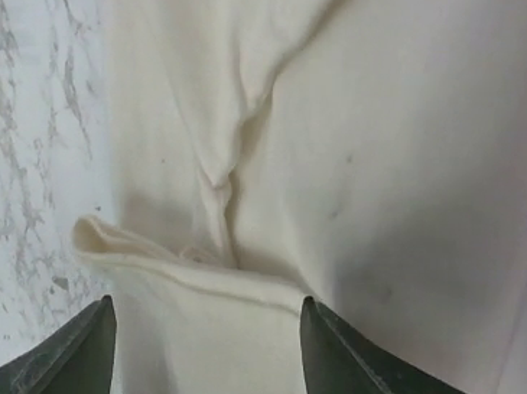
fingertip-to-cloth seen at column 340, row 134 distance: 0.06 m
